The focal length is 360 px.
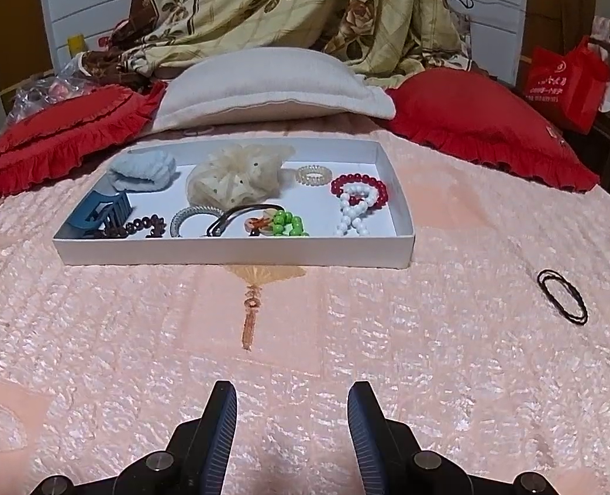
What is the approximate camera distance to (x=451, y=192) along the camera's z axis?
1.286ft

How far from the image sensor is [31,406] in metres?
0.184

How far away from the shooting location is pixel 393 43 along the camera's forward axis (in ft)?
3.094

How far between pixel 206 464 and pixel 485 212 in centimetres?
38.8

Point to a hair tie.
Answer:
(562,294)

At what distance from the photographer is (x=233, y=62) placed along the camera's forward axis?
21.75 inches

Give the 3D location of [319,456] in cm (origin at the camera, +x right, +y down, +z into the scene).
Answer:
(0.9, 11.4, 17.5)

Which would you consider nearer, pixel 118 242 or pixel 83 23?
pixel 118 242

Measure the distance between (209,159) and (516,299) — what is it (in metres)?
0.346

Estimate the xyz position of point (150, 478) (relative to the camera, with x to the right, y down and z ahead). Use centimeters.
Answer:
(-3.3, 4.9, 6.1)

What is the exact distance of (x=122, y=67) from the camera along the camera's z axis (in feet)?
2.780

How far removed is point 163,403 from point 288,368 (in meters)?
0.084

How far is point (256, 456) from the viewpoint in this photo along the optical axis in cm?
17.4

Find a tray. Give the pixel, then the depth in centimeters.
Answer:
(236, 252), 29.3 centimeters

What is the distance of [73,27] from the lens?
96.1 centimetres

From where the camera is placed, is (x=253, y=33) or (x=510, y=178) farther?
(x=253, y=33)

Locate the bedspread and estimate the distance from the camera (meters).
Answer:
(283, 331), 0.247 meters

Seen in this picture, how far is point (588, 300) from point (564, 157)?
30.1 cm

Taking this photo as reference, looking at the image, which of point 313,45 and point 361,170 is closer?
point 361,170

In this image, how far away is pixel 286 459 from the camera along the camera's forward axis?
17.4 cm
